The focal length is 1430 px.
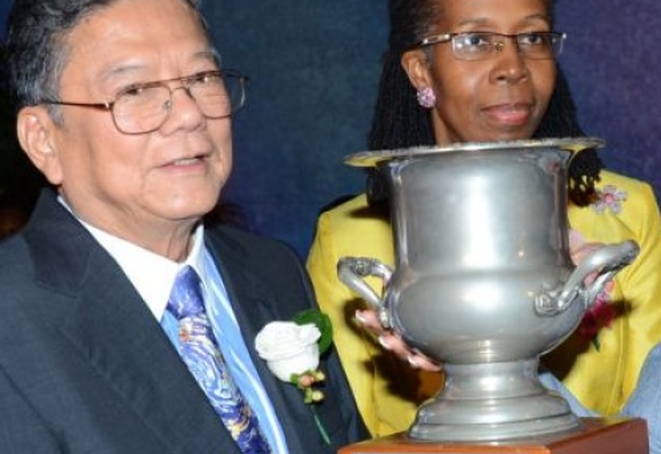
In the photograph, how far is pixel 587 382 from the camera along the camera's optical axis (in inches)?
95.4

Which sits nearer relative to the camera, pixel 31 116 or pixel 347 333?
pixel 31 116

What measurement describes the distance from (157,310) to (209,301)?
0.11m

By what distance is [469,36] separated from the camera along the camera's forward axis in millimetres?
2443

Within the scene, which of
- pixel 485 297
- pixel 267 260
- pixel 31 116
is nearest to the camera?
pixel 485 297

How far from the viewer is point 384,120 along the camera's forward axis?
8.74ft

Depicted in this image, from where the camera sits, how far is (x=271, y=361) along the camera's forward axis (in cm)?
187

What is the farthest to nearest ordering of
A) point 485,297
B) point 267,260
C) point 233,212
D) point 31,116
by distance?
point 233,212, point 267,260, point 31,116, point 485,297

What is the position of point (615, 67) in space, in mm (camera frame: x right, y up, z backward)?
(1219, 690, -6097)

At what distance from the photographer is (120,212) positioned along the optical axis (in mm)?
1837

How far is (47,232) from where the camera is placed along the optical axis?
1.82 metres

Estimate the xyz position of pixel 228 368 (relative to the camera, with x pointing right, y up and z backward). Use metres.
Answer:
(-0.13, -0.19, -1.90)

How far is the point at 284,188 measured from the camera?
6662 millimetres

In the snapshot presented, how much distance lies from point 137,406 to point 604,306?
3.14 feet

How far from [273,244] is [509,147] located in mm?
738

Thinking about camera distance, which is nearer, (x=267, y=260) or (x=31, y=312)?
(x=31, y=312)

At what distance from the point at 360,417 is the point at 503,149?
2.21ft

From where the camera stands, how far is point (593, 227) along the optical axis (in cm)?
251

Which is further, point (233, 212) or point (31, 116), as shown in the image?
point (233, 212)

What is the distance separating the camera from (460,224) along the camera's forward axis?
5.11ft

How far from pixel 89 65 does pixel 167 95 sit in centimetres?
10

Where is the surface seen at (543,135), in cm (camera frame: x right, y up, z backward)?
(39, 17, -261)

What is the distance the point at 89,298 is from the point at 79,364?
9cm
